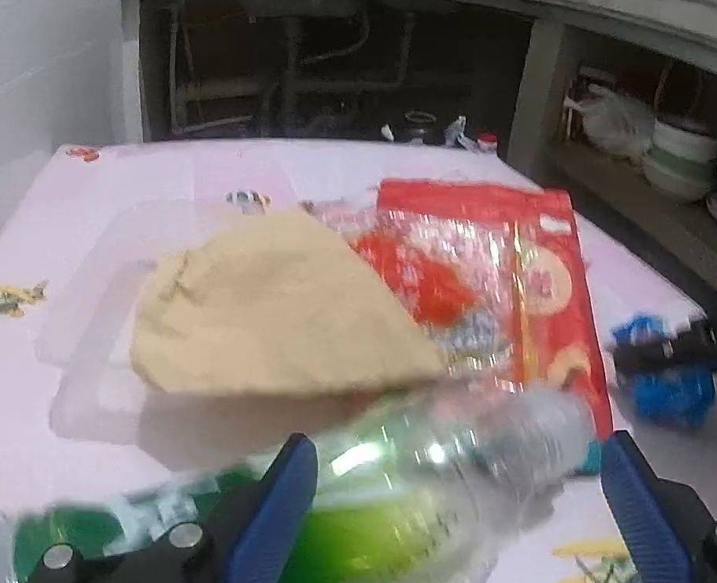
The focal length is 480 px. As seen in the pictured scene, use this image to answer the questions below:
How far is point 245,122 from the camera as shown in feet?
5.047

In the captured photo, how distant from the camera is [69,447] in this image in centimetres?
20.3

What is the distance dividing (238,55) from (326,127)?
398 mm

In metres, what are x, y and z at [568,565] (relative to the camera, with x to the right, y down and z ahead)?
(0.083, 0.115, 0.163)

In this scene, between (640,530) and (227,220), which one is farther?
(227,220)

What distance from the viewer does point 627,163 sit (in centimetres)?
96.3

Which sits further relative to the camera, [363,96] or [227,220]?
[363,96]

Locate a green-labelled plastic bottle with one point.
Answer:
[381, 494]

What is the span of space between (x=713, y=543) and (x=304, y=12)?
130.4 cm

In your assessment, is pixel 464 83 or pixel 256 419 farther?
pixel 464 83

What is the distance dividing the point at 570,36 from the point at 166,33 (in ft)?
3.740

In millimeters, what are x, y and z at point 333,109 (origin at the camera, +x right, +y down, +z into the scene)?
(-98, -575, 1464)

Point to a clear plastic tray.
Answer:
[91, 385]

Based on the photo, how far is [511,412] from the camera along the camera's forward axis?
0.168m

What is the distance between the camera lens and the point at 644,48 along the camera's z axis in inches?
37.96

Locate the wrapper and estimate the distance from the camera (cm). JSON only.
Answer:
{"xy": [674, 397], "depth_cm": 21.1}

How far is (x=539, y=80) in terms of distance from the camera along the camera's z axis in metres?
1.025

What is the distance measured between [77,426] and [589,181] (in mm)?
1048

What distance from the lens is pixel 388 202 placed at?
319mm

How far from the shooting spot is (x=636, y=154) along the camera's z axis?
919 millimetres
